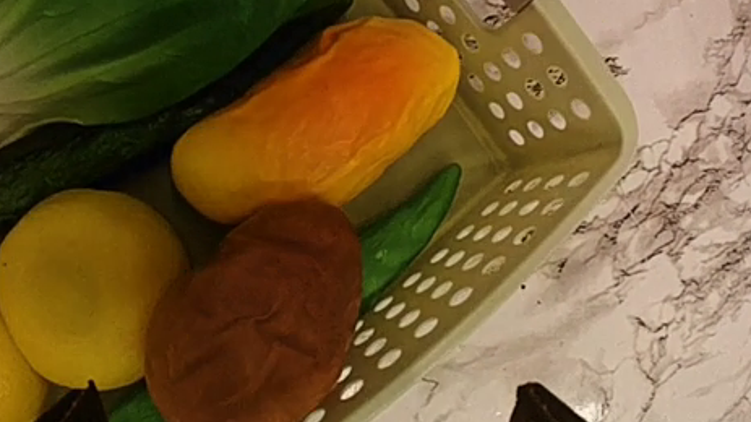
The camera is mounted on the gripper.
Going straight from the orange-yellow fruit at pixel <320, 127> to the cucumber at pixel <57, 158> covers 0.101 m.
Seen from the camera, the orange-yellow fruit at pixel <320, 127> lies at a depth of 0.183 m.
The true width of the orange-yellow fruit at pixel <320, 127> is 0.051 m.
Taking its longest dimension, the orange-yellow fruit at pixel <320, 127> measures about 0.109 m.
